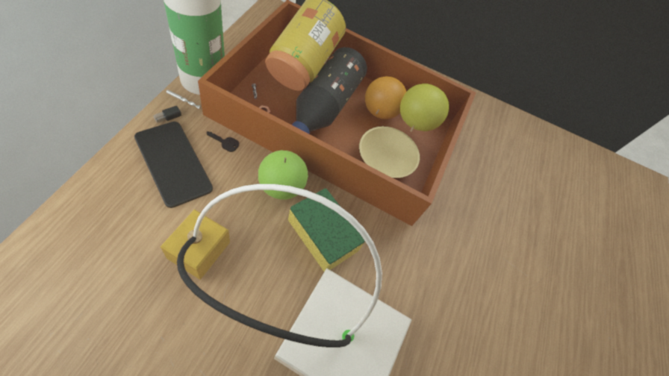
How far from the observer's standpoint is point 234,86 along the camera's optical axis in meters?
0.646

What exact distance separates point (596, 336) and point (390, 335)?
1.066ft

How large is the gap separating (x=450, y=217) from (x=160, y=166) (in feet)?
1.472

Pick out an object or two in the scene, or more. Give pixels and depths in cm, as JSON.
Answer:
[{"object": "jar", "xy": [305, 44], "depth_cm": 56.3}, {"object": "bowl", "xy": [389, 151], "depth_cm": 63.8}, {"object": "key", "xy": [225, 142], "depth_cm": 58.9}, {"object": "phone", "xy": [173, 164], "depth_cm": 54.7}]

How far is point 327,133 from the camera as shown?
0.638 metres

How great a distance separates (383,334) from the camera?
0.461 meters

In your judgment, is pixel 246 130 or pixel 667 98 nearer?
pixel 246 130

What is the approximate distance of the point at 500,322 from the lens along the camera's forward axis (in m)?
0.528

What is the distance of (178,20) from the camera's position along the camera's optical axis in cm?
51.4

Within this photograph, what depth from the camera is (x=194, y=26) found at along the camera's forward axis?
521mm

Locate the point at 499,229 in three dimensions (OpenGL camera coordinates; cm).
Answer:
(26.8, -6.7, -60.9)

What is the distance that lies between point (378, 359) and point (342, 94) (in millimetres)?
396

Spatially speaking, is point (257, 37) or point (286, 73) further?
point (257, 37)

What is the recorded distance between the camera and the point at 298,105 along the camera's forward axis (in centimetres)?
59.6

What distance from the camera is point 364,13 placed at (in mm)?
962

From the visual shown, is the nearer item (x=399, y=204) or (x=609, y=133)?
(x=399, y=204)

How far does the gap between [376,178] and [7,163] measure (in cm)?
70.5

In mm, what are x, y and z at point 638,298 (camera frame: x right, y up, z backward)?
(480, -174, -593)
